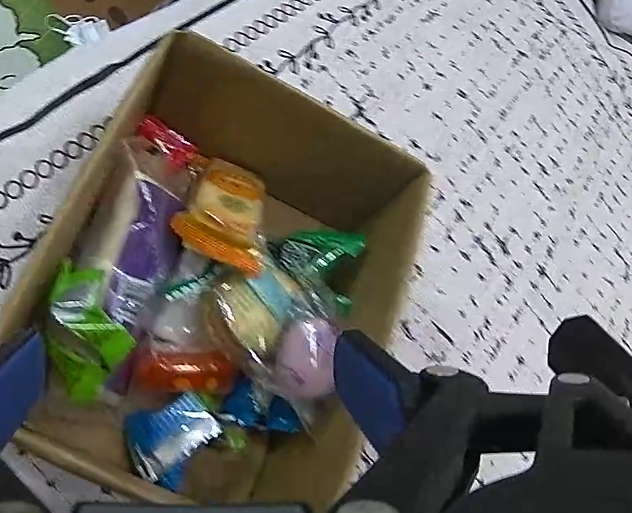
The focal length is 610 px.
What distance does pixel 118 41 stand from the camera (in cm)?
35.9

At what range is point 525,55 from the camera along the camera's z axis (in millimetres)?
545

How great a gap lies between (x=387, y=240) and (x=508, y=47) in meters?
0.33

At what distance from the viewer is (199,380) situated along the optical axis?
0.28 meters

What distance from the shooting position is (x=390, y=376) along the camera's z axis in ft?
0.39

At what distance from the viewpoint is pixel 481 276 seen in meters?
0.43

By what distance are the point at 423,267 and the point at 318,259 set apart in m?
0.12

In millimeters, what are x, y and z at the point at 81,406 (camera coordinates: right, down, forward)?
(-107, 73, 264)

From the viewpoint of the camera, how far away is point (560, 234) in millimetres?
491

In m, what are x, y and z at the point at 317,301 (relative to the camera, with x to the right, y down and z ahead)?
(0.001, 0.020, 0.268)

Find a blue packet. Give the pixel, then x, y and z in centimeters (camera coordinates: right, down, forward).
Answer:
(169, 439), at (-6.5, 8.7, 26.8)

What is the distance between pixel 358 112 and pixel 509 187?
5.75 inches

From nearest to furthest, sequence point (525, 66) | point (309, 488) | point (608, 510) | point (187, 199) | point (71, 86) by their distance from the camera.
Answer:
point (608, 510), point (309, 488), point (187, 199), point (71, 86), point (525, 66)

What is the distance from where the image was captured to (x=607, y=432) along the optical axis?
0.298 ft

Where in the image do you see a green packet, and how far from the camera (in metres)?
[84, 329], 0.221 metres

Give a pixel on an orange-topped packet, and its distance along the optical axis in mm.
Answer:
[226, 210], 278 mm

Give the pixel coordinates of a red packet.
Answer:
[165, 137]

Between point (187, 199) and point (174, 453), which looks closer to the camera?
point (174, 453)

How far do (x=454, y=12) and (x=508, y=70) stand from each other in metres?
0.07

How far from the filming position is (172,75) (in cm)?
29.4

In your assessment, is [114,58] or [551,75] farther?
[551,75]

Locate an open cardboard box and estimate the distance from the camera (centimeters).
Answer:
[400,174], 31.7 centimeters
